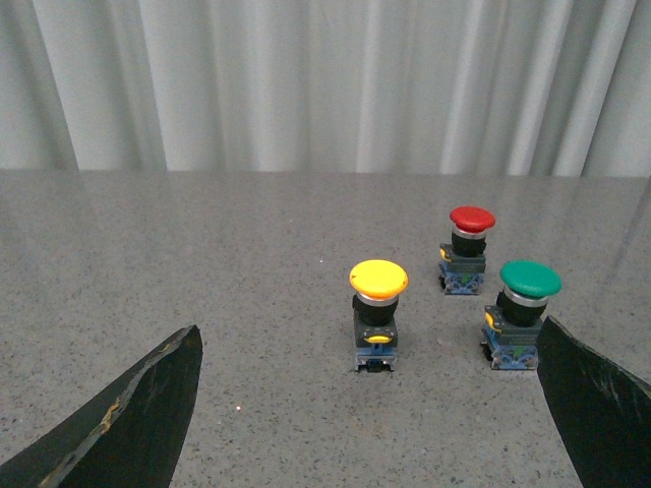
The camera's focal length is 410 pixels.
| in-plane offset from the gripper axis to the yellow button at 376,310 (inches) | right by 1; down by 4 |
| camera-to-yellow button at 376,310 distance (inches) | 10 |
